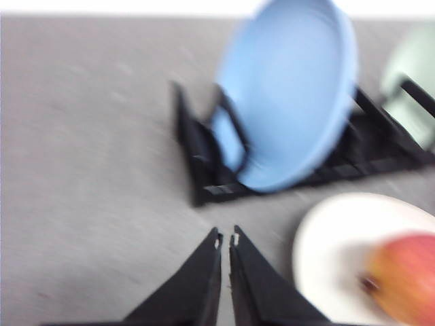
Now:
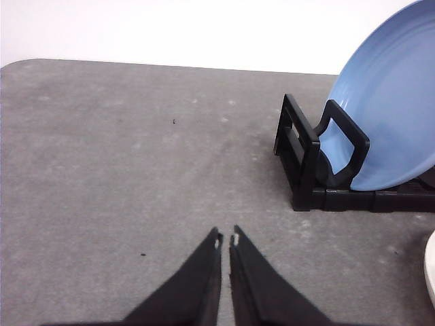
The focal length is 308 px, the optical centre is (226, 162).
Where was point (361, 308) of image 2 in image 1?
hidden
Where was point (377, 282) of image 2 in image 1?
hidden
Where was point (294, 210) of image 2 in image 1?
[192, 208]
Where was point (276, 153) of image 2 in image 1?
[174, 139]
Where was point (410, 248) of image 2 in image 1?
[289, 230]
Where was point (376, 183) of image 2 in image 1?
[260, 181]
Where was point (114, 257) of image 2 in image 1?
[11, 306]
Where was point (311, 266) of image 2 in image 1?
hidden
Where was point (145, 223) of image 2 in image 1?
[37, 258]
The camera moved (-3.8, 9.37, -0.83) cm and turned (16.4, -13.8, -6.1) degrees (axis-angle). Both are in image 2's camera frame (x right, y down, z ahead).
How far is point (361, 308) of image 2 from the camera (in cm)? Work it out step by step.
Same point in image 1: hidden, so can't triangulate
Depth ≈ 22.6 cm
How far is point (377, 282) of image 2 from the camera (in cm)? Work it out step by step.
Same point in image 1: hidden, so can't triangulate
Depth ≈ 24.7 cm
